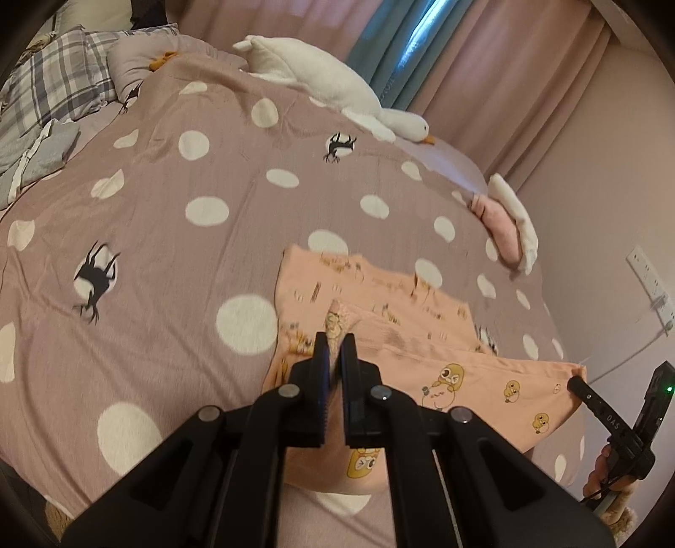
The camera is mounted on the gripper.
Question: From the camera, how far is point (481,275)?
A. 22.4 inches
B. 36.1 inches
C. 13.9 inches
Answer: A

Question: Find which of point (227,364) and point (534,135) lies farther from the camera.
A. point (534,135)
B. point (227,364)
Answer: A

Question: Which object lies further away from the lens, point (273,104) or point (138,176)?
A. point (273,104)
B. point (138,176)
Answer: A

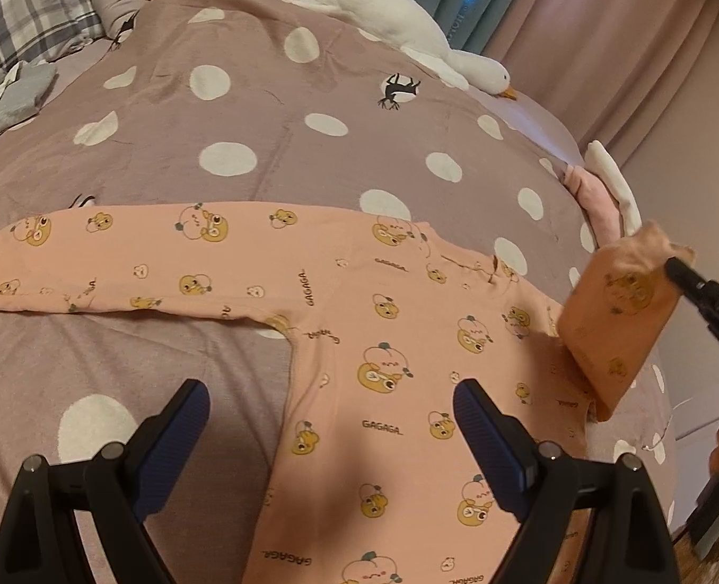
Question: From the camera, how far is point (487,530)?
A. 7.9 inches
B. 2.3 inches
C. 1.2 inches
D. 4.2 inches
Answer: A

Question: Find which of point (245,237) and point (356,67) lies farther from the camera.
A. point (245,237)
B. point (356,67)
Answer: B

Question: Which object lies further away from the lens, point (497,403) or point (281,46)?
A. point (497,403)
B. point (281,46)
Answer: B

